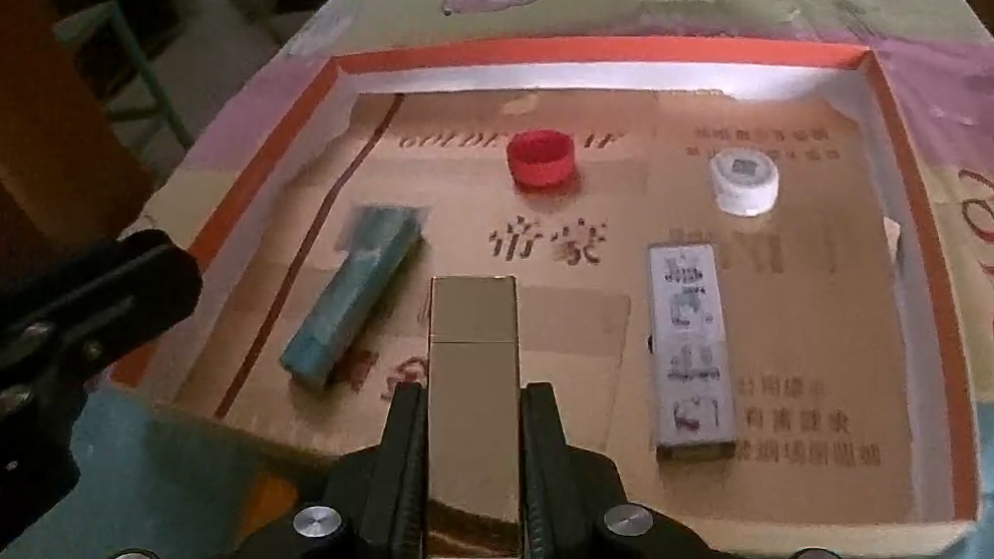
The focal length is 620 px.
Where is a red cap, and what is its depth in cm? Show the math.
Position in the image: (543, 162)
Edges: (508, 161), (574, 157)
Apparent size = √((574 - 508)² + (161 - 157)²) = 66 px
Real size ≈ 2.8 cm
Depth = focal length · real size / apparent size = 620 · 2.8 / 66 = 26.3 cm
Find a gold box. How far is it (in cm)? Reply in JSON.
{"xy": [475, 337], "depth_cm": 12.1}
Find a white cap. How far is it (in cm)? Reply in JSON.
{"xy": [743, 184], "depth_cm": 22.5}
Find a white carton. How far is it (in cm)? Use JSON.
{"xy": [691, 347], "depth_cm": 18.7}
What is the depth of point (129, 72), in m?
2.21
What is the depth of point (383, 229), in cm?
25.7
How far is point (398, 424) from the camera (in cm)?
10.3
